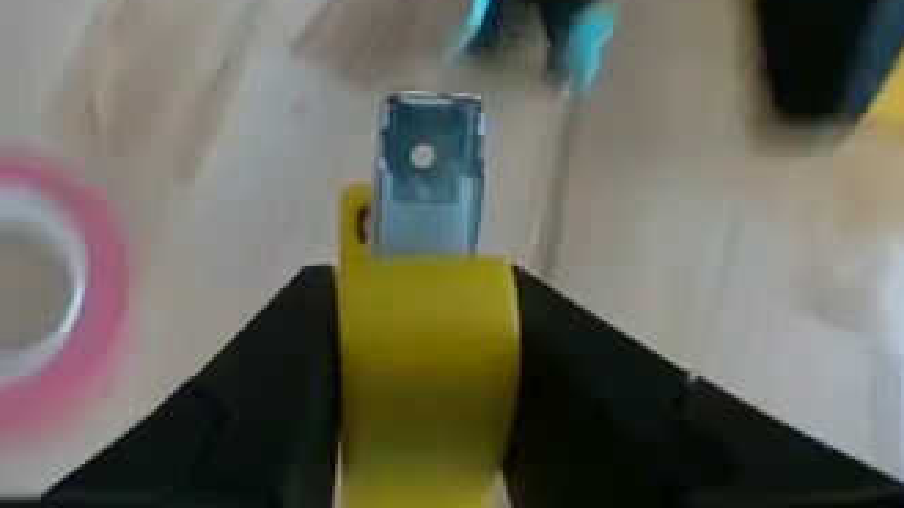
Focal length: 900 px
- the yellow stapler at (427, 333) lateral offset: 2 millimetres left.
- depth reading for the yellow stapler at (427, 333): 89 millimetres.
